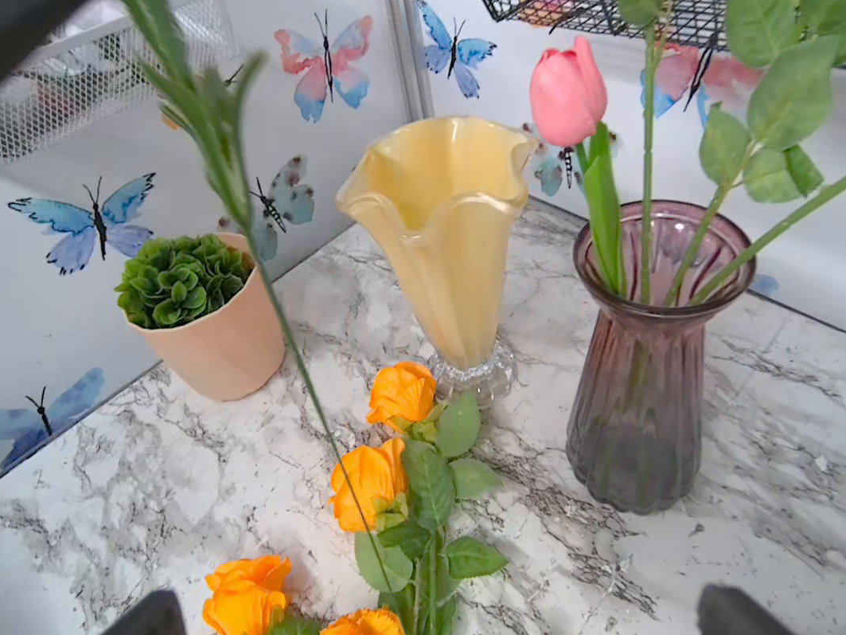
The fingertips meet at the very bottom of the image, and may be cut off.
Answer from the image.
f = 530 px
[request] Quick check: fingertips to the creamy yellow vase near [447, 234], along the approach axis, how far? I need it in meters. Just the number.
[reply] 0.283
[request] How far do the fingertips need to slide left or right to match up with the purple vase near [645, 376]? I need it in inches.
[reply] 5.2 to the right
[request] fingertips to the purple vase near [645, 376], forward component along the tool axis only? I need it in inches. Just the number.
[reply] 8.7
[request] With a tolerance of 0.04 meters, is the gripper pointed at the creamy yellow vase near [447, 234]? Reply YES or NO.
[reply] YES.
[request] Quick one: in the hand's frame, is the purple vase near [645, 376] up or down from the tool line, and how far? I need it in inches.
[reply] 3.5 down
